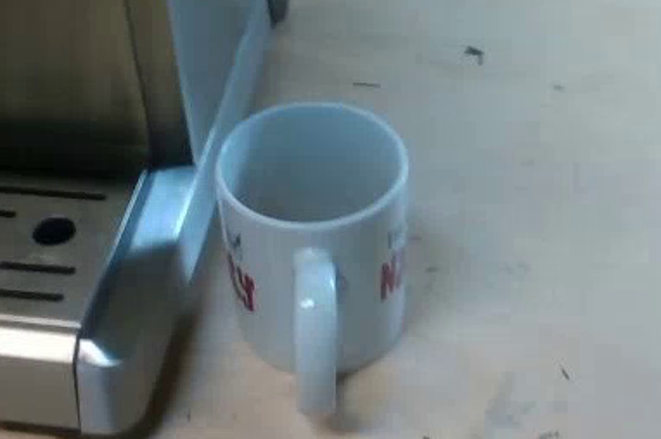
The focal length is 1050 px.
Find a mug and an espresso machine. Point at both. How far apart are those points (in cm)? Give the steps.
Mug: pixel (308, 173), depth ≈ 48.5 cm
Espresso machine: pixel (6, 82), depth ≈ 48.6 cm
Offset across the image ≈ 14.4 cm
Depth offset = 48.6 − 48.5 = 0.1 cm
Total distance = √(offset across the image² + depth offset²) = √(14.4² + 0.1²) = 14.4 cm
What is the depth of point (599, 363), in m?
0.489
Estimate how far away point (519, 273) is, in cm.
52.8
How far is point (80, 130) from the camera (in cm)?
50.1
